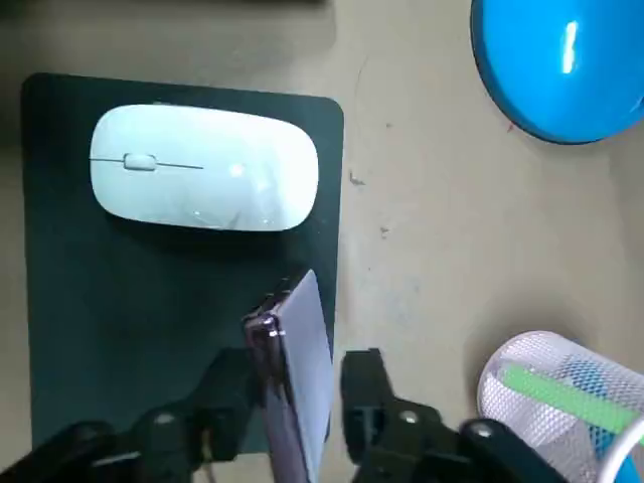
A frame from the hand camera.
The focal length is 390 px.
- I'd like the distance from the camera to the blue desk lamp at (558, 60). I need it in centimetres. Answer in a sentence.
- The camera sees the blue desk lamp at (558, 60) at a depth of 22.8 centimetres.
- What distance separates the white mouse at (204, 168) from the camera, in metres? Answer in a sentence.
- The white mouse at (204, 168) lies at roughly 0.186 metres from the camera.
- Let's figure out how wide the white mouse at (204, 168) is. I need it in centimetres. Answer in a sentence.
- Measured across, the white mouse at (204, 168) comes to 5.7 centimetres.
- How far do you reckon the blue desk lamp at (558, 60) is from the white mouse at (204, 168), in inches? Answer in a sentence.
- The real-world distance between the blue desk lamp at (558, 60) and the white mouse at (204, 168) is approximately 8.4 inches.
